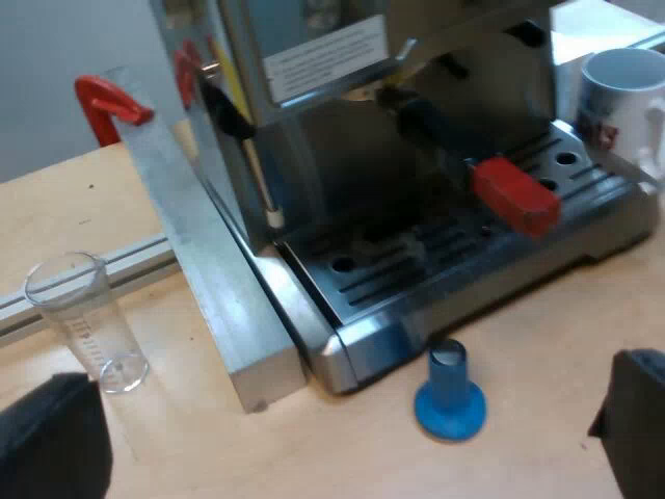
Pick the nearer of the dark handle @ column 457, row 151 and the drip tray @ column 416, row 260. dark handle
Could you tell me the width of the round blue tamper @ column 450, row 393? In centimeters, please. 4.4
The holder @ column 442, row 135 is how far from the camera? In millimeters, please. 360
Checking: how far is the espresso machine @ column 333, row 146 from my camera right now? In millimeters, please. 507
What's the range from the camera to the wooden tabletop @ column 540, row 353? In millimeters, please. 479
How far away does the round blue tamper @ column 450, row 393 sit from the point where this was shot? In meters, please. 0.416
